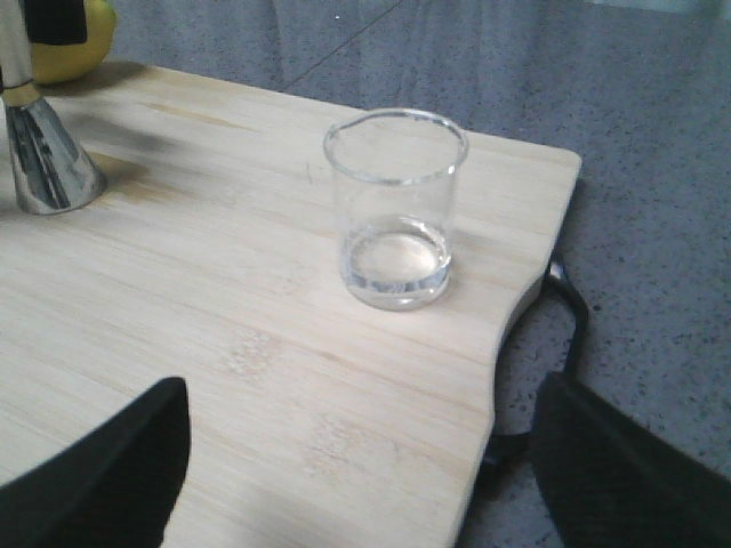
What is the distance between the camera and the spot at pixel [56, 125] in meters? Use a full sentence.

The distance from the camera to the spot at pixel [56, 125] is 0.252 meters.

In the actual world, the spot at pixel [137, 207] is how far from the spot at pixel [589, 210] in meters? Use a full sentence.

The estimated distance from the spot at pixel [589, 210] to the spot at pixel [137, 207] is 0.222 meters.

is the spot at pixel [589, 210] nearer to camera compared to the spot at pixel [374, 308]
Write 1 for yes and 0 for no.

0

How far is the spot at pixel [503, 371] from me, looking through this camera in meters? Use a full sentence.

The camera is separated from the spot at pixel [503, 371] by 0.211 meters.

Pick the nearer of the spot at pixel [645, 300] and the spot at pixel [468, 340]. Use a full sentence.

Of the spot at pixel [645, 300] and the spot at pixel [468, 340], the one in front from the camera's view is the spot at pixel [468, 340].

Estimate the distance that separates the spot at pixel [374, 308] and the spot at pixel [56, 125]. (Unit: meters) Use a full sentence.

Between the spot at pixel [374, 308] and the spot at pixel [56, 125], the distance is 0.167 meters.

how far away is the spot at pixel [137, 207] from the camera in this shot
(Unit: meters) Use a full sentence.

The range from the camera to the spot at pixel [137, 207] is 0.263 meters.

